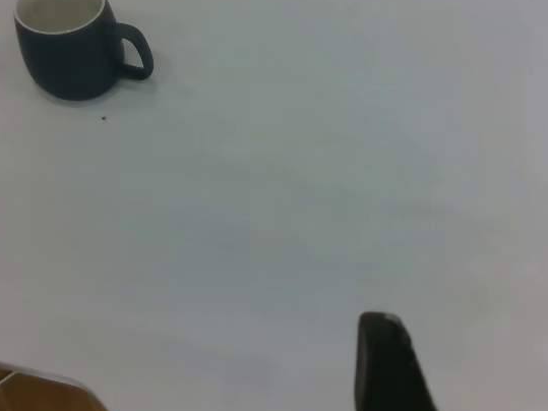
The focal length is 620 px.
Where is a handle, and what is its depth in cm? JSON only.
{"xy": [124, 31], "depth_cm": 56.6}
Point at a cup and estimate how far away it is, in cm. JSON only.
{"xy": [70, 34], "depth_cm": 52.6}
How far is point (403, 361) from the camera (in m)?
0.103
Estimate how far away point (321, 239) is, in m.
0.512
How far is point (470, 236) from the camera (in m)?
0.511
